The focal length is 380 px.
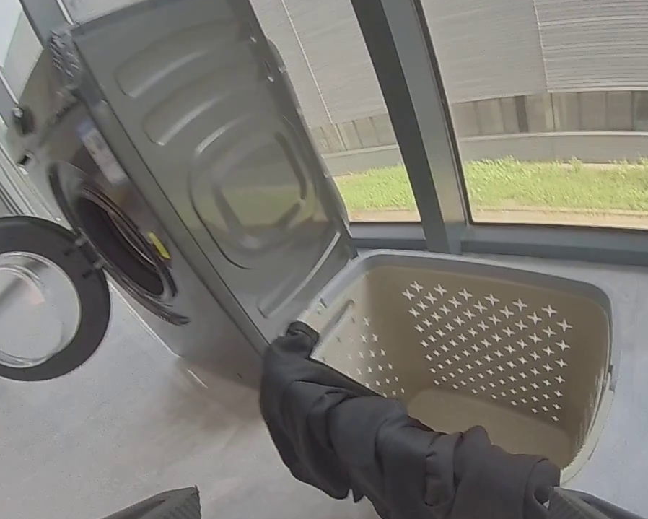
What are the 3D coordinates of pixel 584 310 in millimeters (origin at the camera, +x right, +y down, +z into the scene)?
(291, 52, 359)

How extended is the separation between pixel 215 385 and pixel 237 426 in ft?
0.613

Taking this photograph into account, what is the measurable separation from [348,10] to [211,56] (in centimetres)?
39.6

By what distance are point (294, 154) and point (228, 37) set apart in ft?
0.852

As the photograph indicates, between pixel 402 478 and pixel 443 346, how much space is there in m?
0.308

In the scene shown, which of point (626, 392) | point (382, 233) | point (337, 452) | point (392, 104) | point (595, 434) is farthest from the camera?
point (382, 233)

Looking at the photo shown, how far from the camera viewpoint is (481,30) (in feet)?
2.257

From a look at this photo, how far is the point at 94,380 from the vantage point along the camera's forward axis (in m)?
1.318

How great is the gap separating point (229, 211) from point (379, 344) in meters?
0.346

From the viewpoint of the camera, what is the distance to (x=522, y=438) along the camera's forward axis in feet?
1.766

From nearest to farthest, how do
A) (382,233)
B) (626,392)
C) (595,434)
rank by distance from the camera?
(595,434)
(626,392)
(382,233)

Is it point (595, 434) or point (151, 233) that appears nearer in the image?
point (595, 434)

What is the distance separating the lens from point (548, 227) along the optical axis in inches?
35.52

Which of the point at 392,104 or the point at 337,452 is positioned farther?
the point at 392,104

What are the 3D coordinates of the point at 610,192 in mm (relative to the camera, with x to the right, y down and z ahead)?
(679, -179, 746)

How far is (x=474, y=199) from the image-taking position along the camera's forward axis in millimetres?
984

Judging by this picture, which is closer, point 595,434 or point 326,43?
point 595,434

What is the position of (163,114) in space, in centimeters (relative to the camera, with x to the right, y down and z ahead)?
(-24.9, -22.6, 55.1)

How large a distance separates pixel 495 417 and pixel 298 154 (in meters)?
0.643

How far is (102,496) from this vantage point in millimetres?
838

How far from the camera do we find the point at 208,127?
0.614 metres

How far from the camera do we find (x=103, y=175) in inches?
21.96

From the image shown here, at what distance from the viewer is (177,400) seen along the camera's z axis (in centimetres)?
102.8
